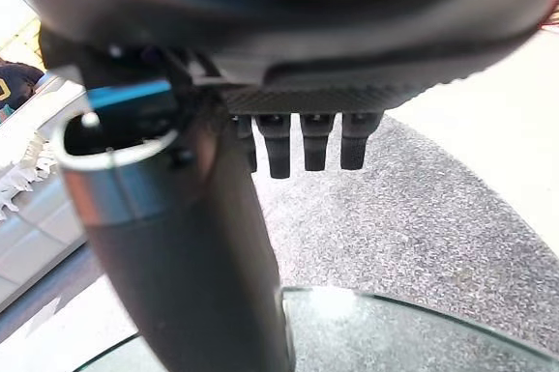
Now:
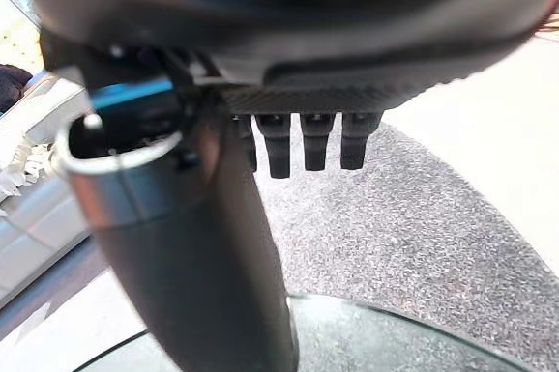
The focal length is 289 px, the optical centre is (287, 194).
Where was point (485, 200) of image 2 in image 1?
[500, 198]
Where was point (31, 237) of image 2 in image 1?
[42, 232]
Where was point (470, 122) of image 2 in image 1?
[484, 119]
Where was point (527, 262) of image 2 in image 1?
[543, 261]
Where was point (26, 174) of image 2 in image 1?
[38, 170]
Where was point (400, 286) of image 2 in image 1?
[412, 285]
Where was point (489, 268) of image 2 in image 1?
[504, 267]
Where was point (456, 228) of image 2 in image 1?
[469, 226]
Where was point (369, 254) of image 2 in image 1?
[380, 252]
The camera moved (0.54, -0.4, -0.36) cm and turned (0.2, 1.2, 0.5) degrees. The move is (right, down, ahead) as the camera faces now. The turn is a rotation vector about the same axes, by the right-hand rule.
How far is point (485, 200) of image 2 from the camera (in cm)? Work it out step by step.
In image 1: (500, 198)
Lens distortion: small
Corrected for the turn = (500, 198) rotated by (-0.2, -1.2, -0.5) degrees = (491, 197)
Disparity in x = 491 - 485 = 6 px, too small to triangulate
Depth ≈ 43.4 cm
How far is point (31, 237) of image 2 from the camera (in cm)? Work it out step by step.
In image 1: (42, 232)
Lens distortion: small
Corrected for the turn = (42, 232) rotated by (-0.2, -1.2, -0.5) degrees = (32, 236)
Disparity in x = 32 - 31 = 1 px, too small to triangulate
Depth ≈ 92.0 cm
